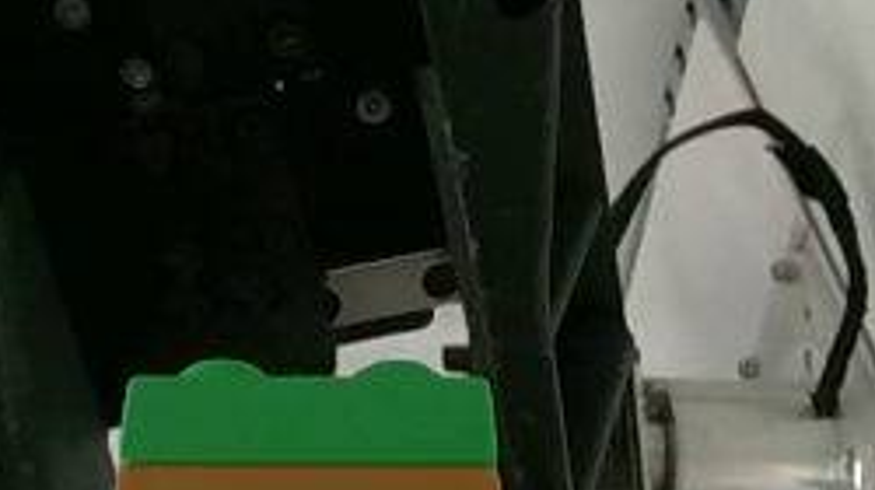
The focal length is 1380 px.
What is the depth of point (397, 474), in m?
0.113
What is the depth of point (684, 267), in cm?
78.8
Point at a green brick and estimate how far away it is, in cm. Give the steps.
Position in the image: (211, 418)
Opposite edges: (127, 411), (491, 415)
Size in the image = sqrt((491 - 127)^2 + (415 - 411)^2) = 364 px
Physical size ≈ 3.1 cm
Depth = focal length * physical size / size in the image = 1380 * 3.1 / 364 = 11.8 cm
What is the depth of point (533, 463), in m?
0.155
